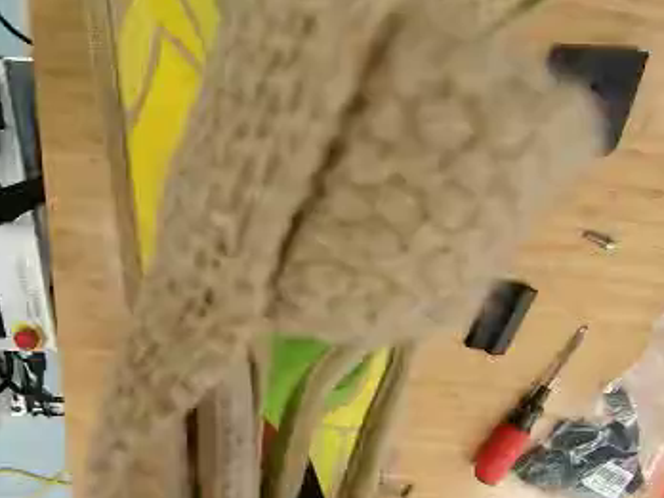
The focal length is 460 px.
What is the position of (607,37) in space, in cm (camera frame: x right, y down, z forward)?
(17.0, -12.9, 36.3)

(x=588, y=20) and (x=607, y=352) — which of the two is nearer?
(x=588, y=20)

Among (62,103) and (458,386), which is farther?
(458,386)

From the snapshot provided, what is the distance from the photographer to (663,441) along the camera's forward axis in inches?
18.91

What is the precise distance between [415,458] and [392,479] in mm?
34

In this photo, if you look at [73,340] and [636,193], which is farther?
[636,193]

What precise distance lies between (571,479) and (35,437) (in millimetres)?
1294

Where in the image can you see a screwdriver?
(529, 418)

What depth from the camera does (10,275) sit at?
0.510 m

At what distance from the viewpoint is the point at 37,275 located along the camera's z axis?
52.0 cm

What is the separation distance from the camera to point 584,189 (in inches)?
15.45

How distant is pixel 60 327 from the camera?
346mm

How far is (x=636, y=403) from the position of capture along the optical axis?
0.459 m

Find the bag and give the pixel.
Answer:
(273, 239)

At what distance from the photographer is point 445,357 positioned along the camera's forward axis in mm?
419

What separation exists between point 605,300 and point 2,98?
1.953 ft

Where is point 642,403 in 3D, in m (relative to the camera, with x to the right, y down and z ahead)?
(0.282, 0.146, 0.460)

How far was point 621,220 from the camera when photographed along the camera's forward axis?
404 mm

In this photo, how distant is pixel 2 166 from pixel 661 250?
0.639 metres
